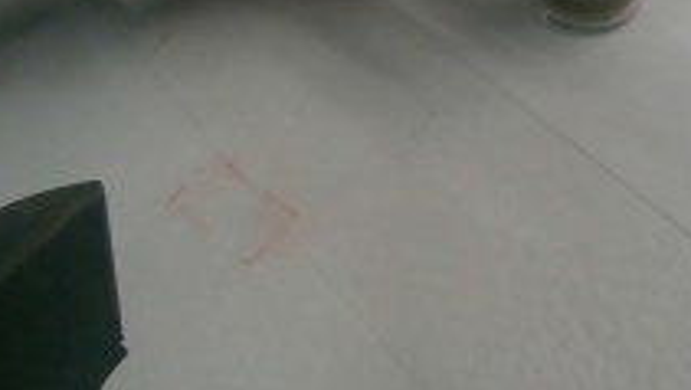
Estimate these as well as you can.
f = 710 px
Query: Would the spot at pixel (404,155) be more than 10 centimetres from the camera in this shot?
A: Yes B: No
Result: A: Yes
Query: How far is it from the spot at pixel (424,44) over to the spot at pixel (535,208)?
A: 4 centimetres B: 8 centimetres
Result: B: 8 centimetres
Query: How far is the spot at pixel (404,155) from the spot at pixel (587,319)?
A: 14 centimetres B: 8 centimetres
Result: B: 8 centimetres
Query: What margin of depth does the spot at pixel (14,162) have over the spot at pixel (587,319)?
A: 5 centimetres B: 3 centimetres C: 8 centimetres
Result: C: 8 centimetres
